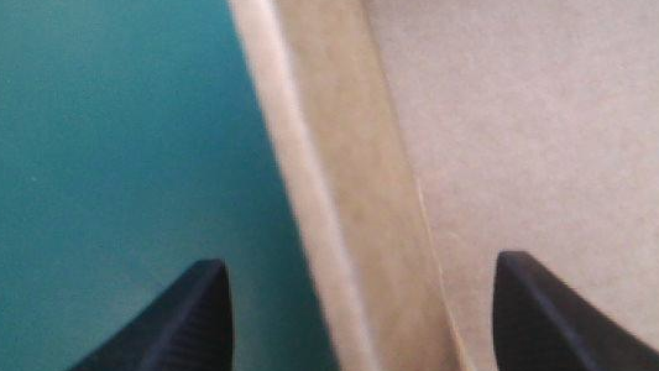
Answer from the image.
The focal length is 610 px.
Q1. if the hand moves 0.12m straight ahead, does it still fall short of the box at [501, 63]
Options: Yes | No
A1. No

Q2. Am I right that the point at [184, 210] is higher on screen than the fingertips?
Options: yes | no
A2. yes

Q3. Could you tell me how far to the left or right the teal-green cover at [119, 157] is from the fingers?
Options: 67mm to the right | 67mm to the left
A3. 67mm to the left

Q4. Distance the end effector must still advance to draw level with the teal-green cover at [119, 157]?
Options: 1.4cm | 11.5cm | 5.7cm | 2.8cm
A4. 5.7cm

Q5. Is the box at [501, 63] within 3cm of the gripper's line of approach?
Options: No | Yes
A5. No

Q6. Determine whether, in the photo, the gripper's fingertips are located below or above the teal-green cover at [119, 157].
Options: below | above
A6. below

